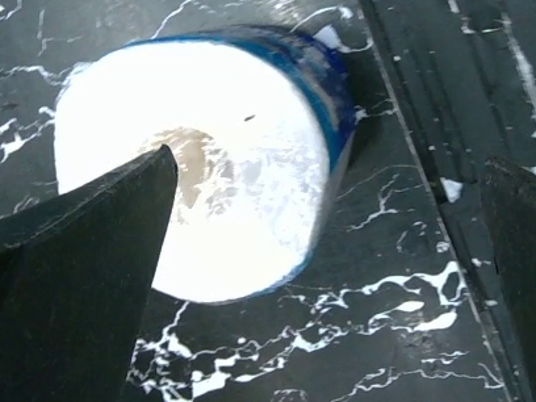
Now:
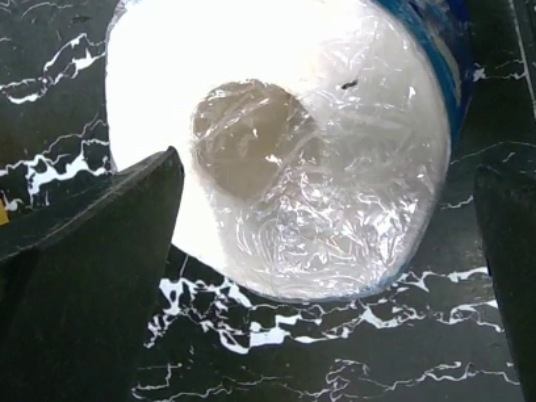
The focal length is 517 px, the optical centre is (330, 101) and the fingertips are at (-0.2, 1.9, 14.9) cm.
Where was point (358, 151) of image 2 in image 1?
[261, 167]
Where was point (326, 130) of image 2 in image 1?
[236, 154]
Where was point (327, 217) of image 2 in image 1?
[245, 222]
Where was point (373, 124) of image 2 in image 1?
[270, 145]
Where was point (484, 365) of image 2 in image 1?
[403, 367]
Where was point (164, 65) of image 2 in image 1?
[108, 122]
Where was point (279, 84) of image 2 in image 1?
[195, 127]
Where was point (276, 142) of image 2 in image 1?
[199, 171]
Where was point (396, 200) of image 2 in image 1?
[293, 201]
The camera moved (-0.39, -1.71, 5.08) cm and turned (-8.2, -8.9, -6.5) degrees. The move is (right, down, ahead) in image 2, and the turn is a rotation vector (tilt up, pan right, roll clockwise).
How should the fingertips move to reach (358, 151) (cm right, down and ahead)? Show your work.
In image 1: (261, 167)
Lens distortion: small
Without the rotation = (261, 167) rotated by (8.2, 8.9, 6.5) degrees = (339, 89)
Parallax in y = 89 - 151 = -62 px
Pixels from centre = 89 - 101 = -12 px
Depth = (focal length * move down - pixels from centre * move ahead) / parallax = (517 * (-1.71) - (-12) * 5.08) / (-62) = (-884.07 - (-60.96)) / (-62) = -823.11 / (-62) = 13.3 cm
Right of the camera = (x - centre x) * depth / focal length = (358 - 330) * 13.3 / 517 = 0.7 cm
Down from the camera = (y - centre y) * depth / focal length = (151 - 101) * 13.3 / 517 = 1.3 cm
From the fingertips = (right, down, depth) - fingertips = (0.7, 1.3, 13.3) - (-0.2, 1.9, 14.9) = (0.9, -0.6, -1.6) cm
Between the fingers? maybe
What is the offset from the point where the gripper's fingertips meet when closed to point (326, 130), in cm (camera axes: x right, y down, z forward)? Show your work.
In image 1: (236, 154)
Lens distortion: small
Without the rotation = (236, 154) rotated by (8.2, 8.9, 6.5) degrees = (316, 73)
Parallax in y = 73 - 130 = -57 px
Pixels from centre = 73 - 101 = -28 px
Depth = (focal length * move down - pixels from centre * move ahead) / parallax = (517 * (-1.71) - (-28) * 5.08) / (-57) = (-884.07 - (-142.24)) / (-57) = -741.83 / (-57) = 13.0 cm
Right of the camera = (x - centre x) * depth / focal length = (326 - 330) * 13.0 / 517 = -0.1 cm
Down from the camera = (y - centre y) * depth / focal length = (130 - 101) * 13.0 / 517 = 0.7 cm
From the fingertips = (right, down, depth) - fingertips = (-0.1, 0.7, 13.0) - (-0.2, 1.9, 14.9) = (0.1, -1.2, -1.9) cm
Between the fingers? no
